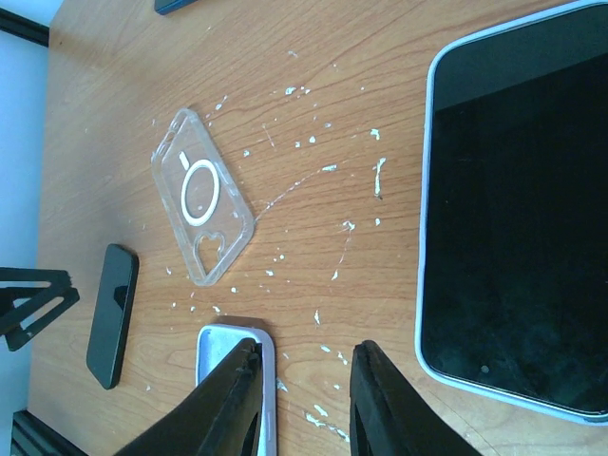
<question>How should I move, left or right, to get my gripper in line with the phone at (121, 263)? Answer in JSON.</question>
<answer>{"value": "left"}</answer>
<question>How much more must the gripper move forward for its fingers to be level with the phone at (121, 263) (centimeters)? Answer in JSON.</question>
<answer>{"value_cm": 25.6}</answer>
